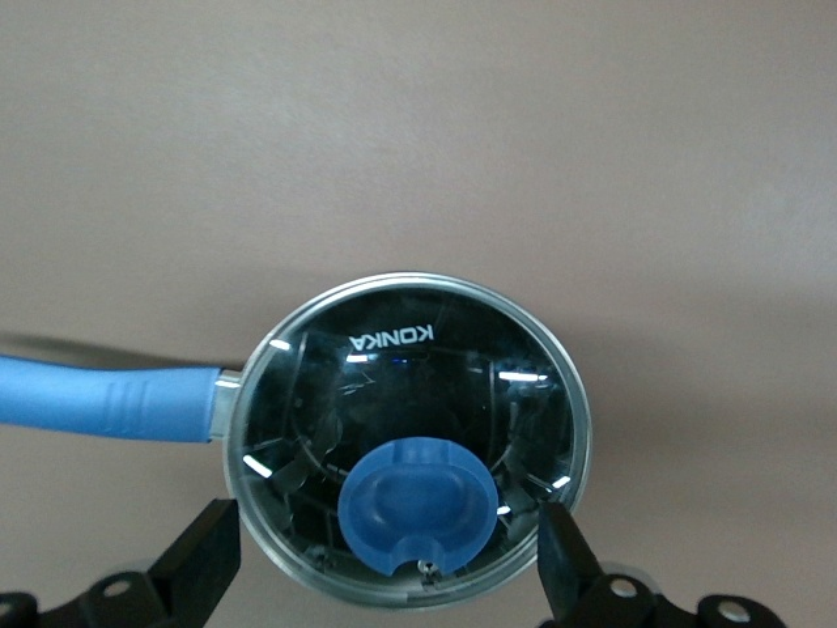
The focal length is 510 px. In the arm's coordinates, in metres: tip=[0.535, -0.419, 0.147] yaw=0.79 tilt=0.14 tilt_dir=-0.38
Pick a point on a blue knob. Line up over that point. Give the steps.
Blue knob: at (419, 503)
Where the gripper would land: (391, 475)
Gap right in the picture: about 0.011 m
Gap up in the picture: about -0.012 m
Picture right, in the arm's axes = (cos(yaw), sin(yaw)) = (cos(0.79), sin(0.79)) = (0.704, 0.710)
Picture up, in the arm's axes = (-sin(yaw), cos(yaw)) = (-0.710, 0.704)
Move = gap right * picture right + gap up * picture up = 0.011 * (0.704, 0.710) + (-0.012) * (-0.710, 0.704) = (0.016, -0.001) m
Target = tip + move = (0.535, -0.419) + (0.016, -0.001) = (0.551, -0.420) m
Distance to move = sqrt(0.016^2 + (-0.001)^2) = 0.016 m
Lined up before moving (within 0.02 m)? 0.016 < 0.02, so yes
